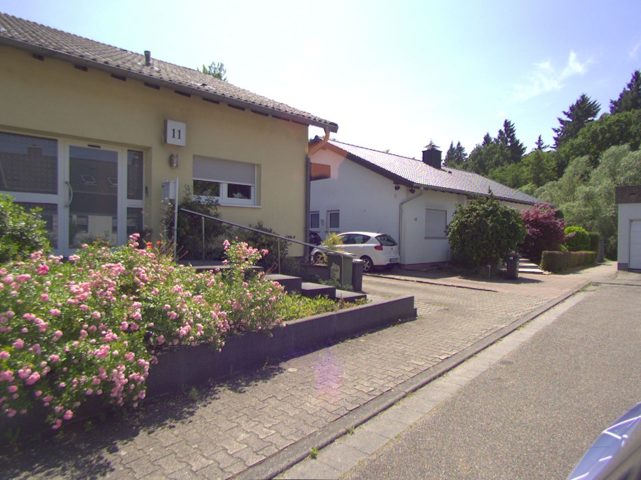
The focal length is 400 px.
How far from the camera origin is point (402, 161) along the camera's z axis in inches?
871

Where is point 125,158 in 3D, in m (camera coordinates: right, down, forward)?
(-3.72, -1.51, 7.36)

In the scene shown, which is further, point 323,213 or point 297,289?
point 323,213

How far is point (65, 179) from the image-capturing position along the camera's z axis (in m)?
6.63

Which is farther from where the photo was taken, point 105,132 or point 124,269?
point 105,132

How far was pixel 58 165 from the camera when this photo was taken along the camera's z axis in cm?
657

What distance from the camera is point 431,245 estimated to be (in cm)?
1880

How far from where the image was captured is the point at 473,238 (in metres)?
15.4

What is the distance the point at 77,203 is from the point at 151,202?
1.24 metres

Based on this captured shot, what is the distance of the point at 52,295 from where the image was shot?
10.0 ft

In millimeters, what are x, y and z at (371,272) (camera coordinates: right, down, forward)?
(1980, 1223, 15759)

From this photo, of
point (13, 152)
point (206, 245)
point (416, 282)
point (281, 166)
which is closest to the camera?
point (13, 152)

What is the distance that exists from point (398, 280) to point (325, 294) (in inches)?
298

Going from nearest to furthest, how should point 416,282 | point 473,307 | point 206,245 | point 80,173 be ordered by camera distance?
point 80,173 → point 206,245 → point 473,307 → point 416,282

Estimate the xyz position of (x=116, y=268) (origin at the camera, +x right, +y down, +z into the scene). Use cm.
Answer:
(-197, 27, 374)

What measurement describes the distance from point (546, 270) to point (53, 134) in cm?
1840

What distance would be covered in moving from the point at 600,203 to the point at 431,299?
170 ft

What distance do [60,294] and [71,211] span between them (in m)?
4.41

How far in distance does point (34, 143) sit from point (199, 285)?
4.28 meters

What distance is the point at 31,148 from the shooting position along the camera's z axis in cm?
635

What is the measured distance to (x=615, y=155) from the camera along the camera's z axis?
5176 centimetres

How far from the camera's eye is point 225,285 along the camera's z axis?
4761 mm

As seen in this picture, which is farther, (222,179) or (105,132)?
(222,179)
